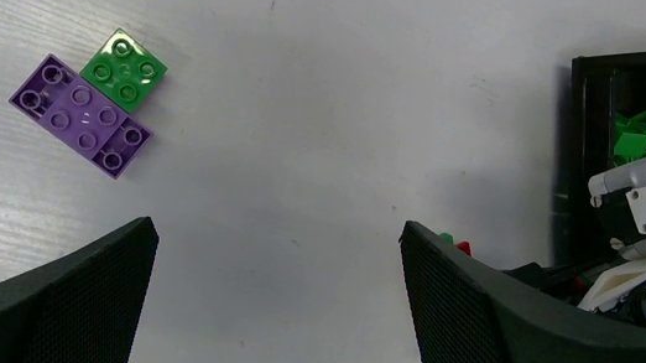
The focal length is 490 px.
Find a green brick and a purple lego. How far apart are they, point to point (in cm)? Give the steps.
Green brick: pixel (121, 68), depth ~ 24.9 cm
Purple lego: pixel (56, 98), depth ~ 24.3 cm
Difference across the image ~ 3.5 cm
Depth difference = 24.9 - 24.3 = 0.6 cm
Total distance = sqrt(difference across the image**2 + depth difference**2) = sqrt(3.5**2 + 0.6**2) = 3.6 cm
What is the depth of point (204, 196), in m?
0.308
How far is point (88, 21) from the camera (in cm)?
27.4
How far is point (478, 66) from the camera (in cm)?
36.1
